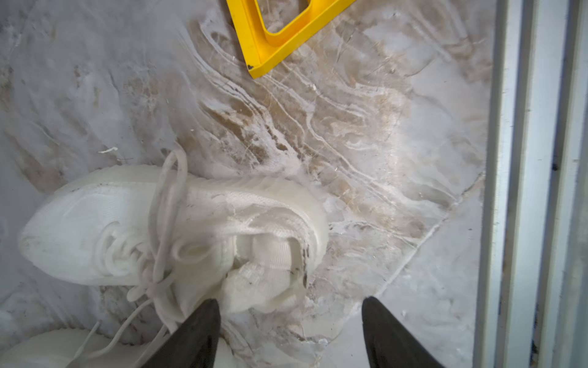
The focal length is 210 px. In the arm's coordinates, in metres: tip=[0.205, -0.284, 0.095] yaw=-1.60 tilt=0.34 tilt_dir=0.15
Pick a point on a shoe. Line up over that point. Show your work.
Shoe: at (170, 233)
Where the gripper would land: (293, 276)
Gap right in the image ≈ -0.078 m
Gap up in the image ≈ 0.021 m
Image right, in the arm's axes = (cos(yaw), sin(yaw)) = (cos(-1.60), sin(-1.60)) = (-0.029, -1.000)
Image up, in the arm's axes = (-sin(yaw), cos(yaw)) = (1.000, -0.029)
Move = gap right * image right + gap up * image up = -0.078 * (-0.029, -1.000) + 0.021 * (1.000, -0.029) = (0.023, 0.077) m
New position = tip + move = (0.205, -0.284) + (0.023, 0.077) = (0.228, -0.207) m
Distance to move = sqrt(0.023^2 + 0.077^2) = 0.080 m
Lined up already (within 0.02 m)? 0.080 >= 0.02, so no
